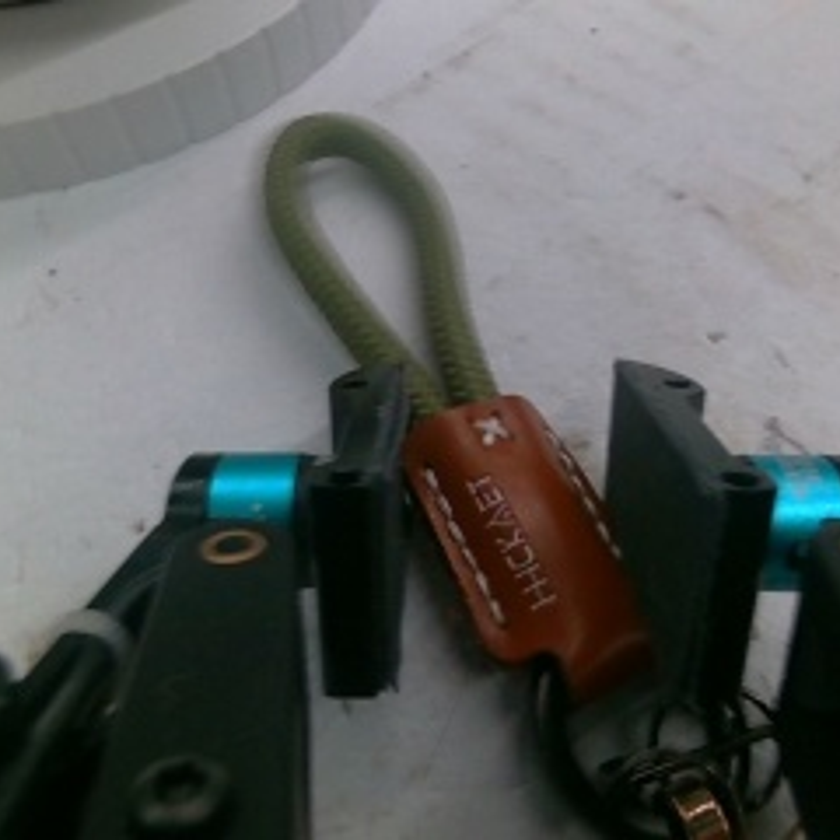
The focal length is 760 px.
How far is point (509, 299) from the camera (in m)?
0.127
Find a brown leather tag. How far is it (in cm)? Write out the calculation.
Location: (516, 512)
Opposite edges: (466, 406), (598, 696)
Size in the image = sqrt((598 - 466)**2 + (696 - 406)**2) = 319 px
True size ~ 3.6 cm
Distance from the camera = focal length * true size / size in the image = 760 * 3.6 / 319 = 8.6 cm
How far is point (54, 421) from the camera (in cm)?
11.7
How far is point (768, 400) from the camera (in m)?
0.118
